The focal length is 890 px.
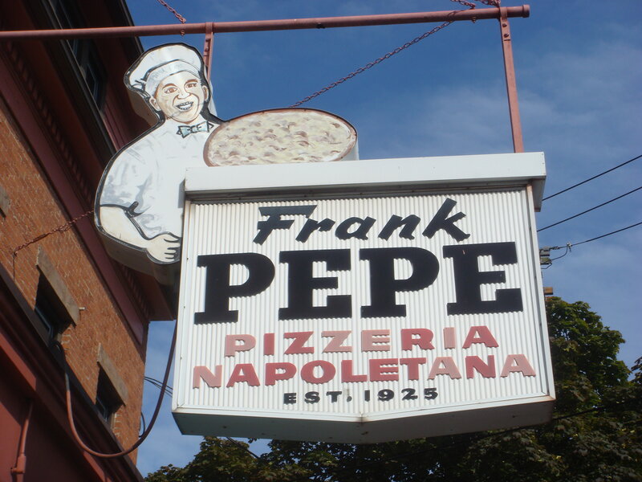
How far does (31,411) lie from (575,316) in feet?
65.7

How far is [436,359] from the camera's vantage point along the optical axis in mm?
6004

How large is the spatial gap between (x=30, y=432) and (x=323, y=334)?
3569 mm

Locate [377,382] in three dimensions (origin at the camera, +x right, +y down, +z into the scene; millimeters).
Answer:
(377, 943, 5930)

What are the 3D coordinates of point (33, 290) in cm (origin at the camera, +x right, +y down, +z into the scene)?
(-301, 52, 933)

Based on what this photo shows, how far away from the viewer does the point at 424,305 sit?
6270 mm

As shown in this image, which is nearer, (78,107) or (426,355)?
(426,355)

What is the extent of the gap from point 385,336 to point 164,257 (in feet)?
6.01

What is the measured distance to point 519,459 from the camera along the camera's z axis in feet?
62.0

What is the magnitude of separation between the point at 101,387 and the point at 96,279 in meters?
1.48

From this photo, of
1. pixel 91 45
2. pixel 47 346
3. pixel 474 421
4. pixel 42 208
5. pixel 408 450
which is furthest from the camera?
pixel 408 450

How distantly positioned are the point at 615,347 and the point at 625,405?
16.0 ft

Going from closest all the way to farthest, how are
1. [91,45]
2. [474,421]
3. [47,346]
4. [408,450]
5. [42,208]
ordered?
[474,421], [47,346], [42,208], [91,45], [408,450]

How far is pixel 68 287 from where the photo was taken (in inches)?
413

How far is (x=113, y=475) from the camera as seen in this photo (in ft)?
34.6

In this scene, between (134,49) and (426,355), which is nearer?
(426,355)

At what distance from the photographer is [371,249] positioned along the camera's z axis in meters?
6.58

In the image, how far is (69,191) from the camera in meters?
10.7

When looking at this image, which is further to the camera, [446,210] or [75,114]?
[75,114]

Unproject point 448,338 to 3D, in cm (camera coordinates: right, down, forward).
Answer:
(87, 67, 608)

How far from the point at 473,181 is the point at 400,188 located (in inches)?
22.1

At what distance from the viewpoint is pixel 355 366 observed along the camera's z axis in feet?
19.7

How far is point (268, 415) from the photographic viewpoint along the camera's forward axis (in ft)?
19.0
